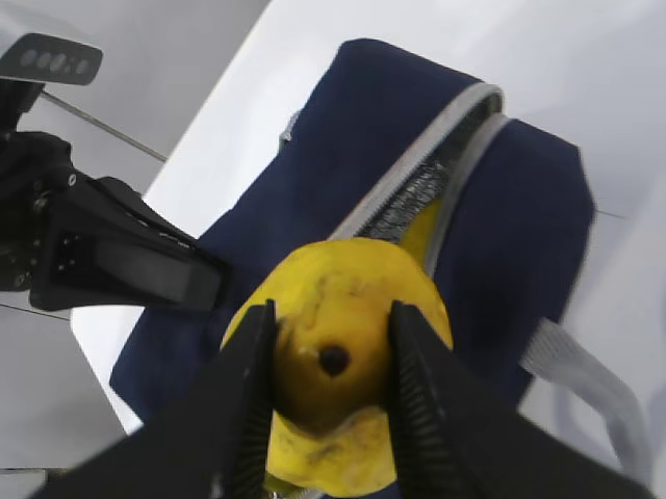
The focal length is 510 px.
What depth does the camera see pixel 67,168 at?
It's about 21.2 cm away.
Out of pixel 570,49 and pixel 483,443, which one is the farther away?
Pixel 570,49, I'd say.
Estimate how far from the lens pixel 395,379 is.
I'd estimate 10.0 cm.
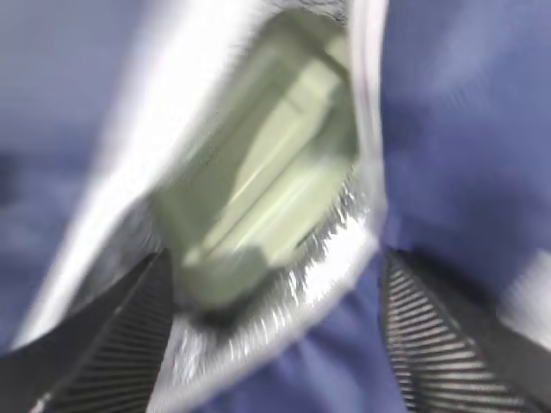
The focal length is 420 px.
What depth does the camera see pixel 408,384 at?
It's about 10.1 cm away.
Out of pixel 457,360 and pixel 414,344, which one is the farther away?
Pixel 414,344, I'd say.
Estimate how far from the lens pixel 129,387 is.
I'd estimate 9.1 cm.
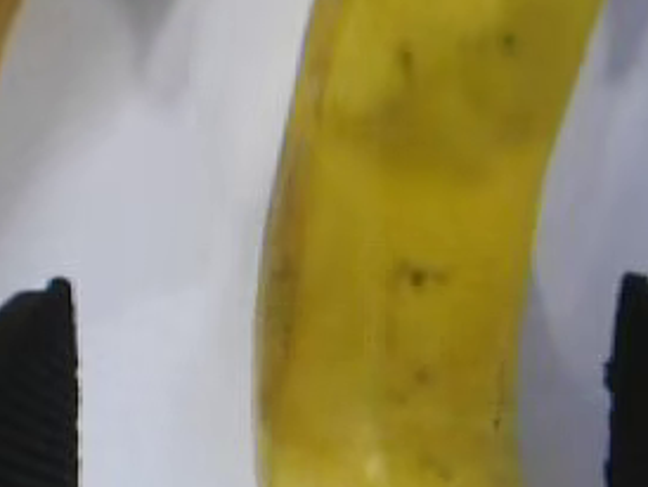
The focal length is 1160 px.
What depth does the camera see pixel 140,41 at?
It's about 18.8 cm away.
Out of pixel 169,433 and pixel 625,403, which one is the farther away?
Pixel 169,433, I'd say.
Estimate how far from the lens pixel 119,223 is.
I'd estimate 19.4 cm.
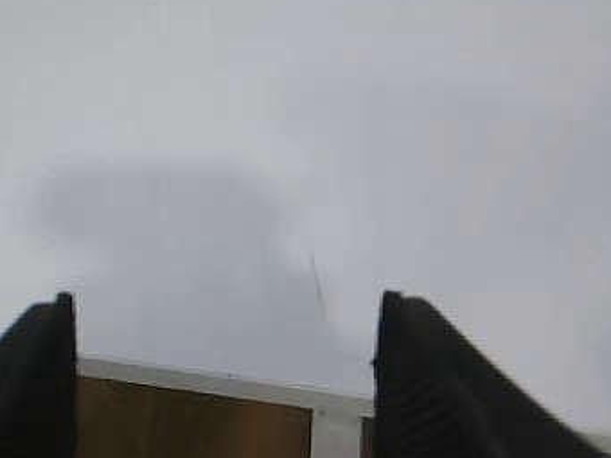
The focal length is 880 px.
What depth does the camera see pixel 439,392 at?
It's about 9.6 cm away.
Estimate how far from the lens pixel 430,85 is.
I'd estimate 43.5 cm.
